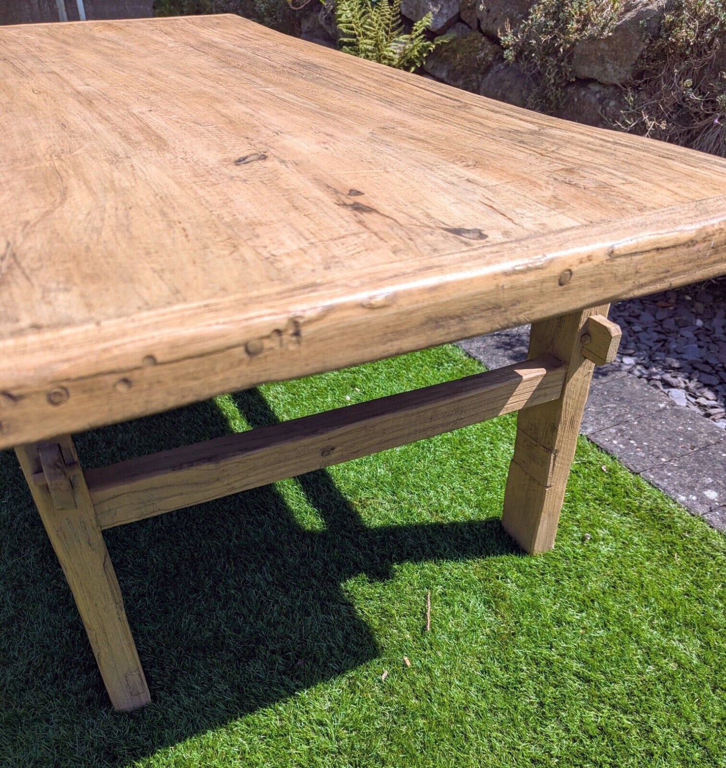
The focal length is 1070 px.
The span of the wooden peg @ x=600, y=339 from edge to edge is 5cm.
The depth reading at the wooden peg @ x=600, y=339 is 144cm.
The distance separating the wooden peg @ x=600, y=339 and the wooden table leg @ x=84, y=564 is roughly 73cm.
